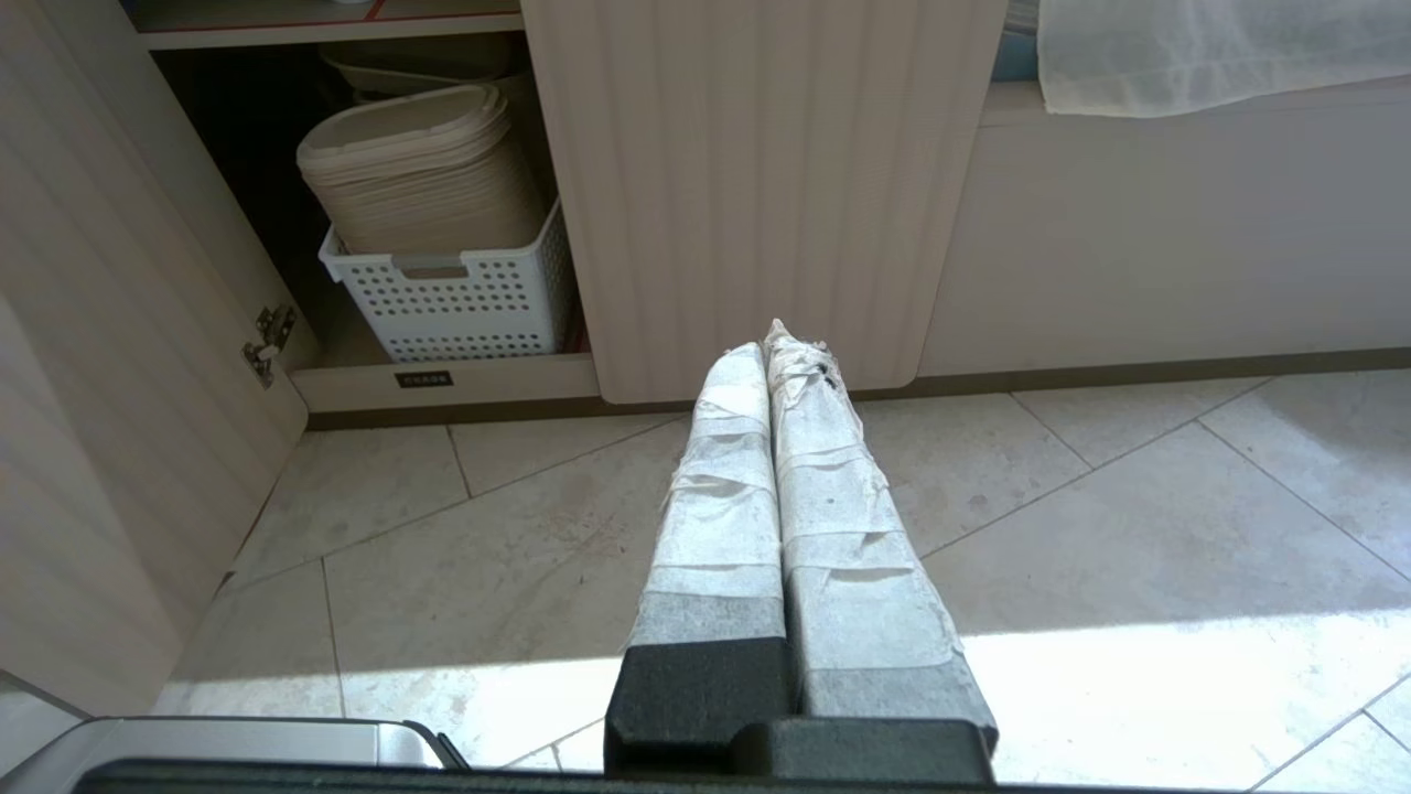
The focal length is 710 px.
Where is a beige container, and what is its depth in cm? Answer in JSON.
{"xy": [419, 178], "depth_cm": 74.4}
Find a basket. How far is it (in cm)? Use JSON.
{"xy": [472, 304], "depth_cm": 84.9}
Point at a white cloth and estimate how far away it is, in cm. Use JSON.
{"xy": [1143, 58], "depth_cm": 66.6}
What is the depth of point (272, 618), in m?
0.800
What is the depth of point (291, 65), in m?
1.006
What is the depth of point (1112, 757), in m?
0.662
